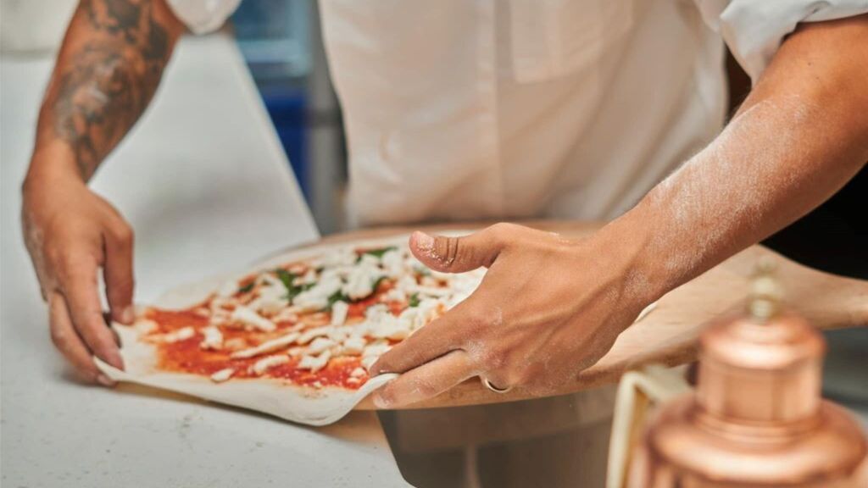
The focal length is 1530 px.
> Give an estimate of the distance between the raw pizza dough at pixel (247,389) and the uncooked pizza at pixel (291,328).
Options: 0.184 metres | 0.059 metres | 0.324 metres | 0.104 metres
0.104 metres
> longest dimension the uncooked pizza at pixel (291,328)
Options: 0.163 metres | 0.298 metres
0.298 metres
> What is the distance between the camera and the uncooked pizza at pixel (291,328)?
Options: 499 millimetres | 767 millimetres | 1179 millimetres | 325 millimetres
1179 millimetres
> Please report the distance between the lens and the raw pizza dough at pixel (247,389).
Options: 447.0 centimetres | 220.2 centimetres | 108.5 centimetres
108.5 centimetres
